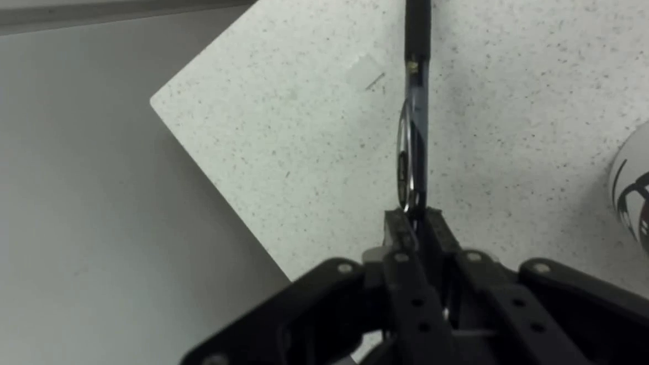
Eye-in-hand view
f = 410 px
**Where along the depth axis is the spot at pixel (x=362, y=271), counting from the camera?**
0.121 m

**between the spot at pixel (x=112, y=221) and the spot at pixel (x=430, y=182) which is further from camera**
the spot at pixel (x=112, y=221)

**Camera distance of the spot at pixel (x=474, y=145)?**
0.223 m

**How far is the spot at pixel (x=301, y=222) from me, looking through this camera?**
0.277 m

